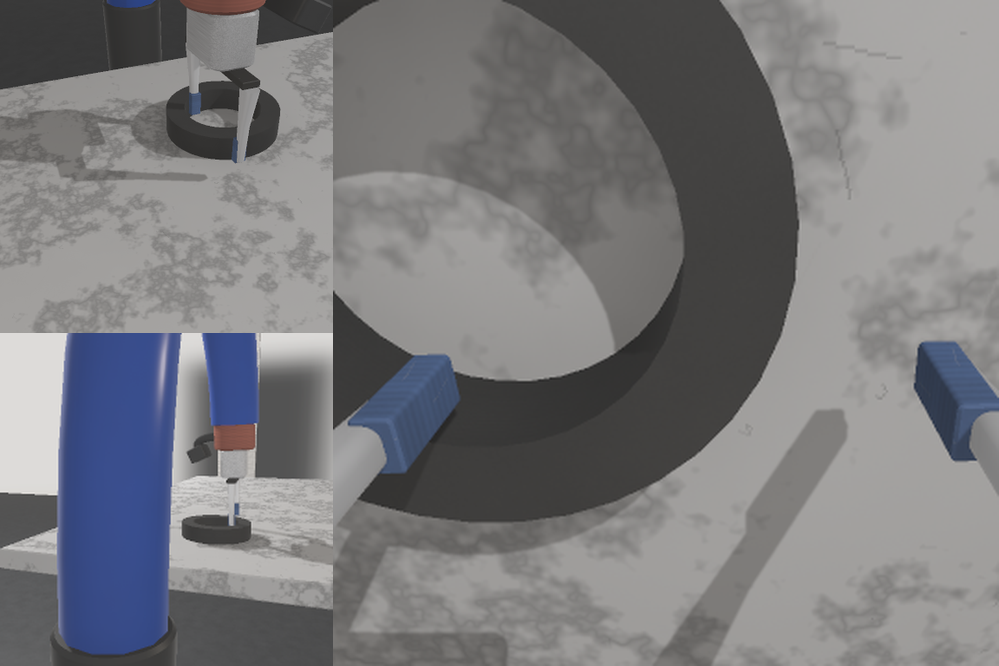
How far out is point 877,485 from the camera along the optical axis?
149 millimetres

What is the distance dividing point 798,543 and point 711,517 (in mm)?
24

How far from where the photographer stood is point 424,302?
0.14 meters

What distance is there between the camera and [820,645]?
17.5cm

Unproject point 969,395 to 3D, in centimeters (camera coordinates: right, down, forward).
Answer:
(4.6, 0.9, 9.1)

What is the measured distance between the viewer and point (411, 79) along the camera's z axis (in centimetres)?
11.6

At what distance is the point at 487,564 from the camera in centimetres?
16.7

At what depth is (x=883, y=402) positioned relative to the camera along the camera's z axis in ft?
0.46

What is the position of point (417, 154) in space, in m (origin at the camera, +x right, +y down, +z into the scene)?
(-0.045, -0.033, 0.121)

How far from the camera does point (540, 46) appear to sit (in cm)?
11.2

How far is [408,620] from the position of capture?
0.581 ft

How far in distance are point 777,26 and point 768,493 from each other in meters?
0.10

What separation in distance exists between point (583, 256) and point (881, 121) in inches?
2.45

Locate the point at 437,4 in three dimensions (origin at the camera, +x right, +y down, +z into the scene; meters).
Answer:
(-0.038, -0.055, 0.110)

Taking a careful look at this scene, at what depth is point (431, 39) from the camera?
0.369ft
